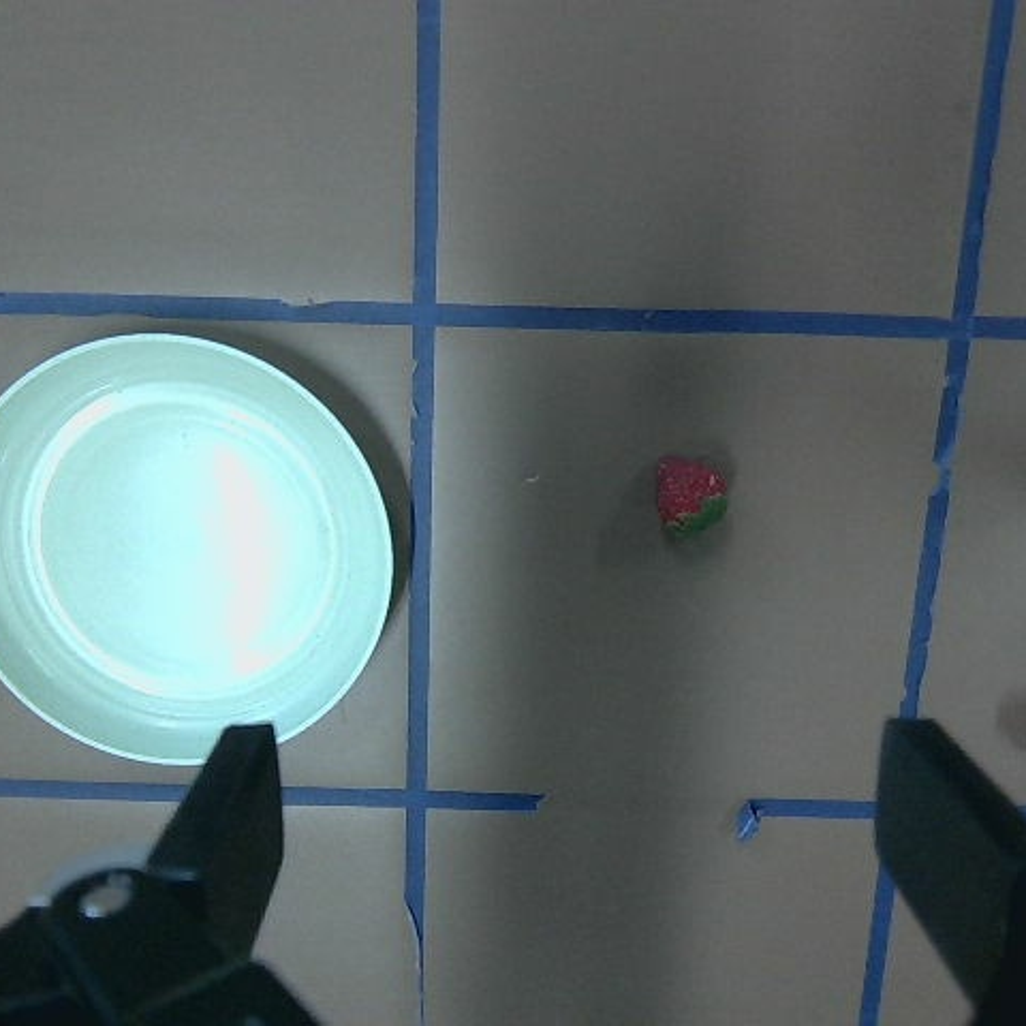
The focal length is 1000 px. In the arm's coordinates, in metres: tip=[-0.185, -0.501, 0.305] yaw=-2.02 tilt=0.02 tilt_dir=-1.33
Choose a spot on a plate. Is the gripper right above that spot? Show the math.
Plate: pixel (172, 543)
Where the gripper would land: (535, 466)
Error right in the picture ~ -0.168 m
Error up in the picture ~ -0.033 m
Picture right, in the arm's axes = (cos(yaw), sin(yaw)) = (cos(-2.02), sin(-2.02)) = (-0.434, -0.901)
Picture up, in the arm's axes = (-sin(yaw), cos(yaw)) = (0.901, -0.434)
Move = error right * picture right + error up * picture up = -0.168 * (-0.434, -0.901) + (-0.033) * (0.901, -0.434) = (0.043, 0.166) m
Goal = tip + move = (-0.185, -0.501) + (0.043, 0.166) = (-0.142, -0.335) m
Length of the move = sqrt(0.043**2 + 0.166**2) = 0.171 m
Lined up (within 0.02 m)? 0.171 >= 0.02, so no
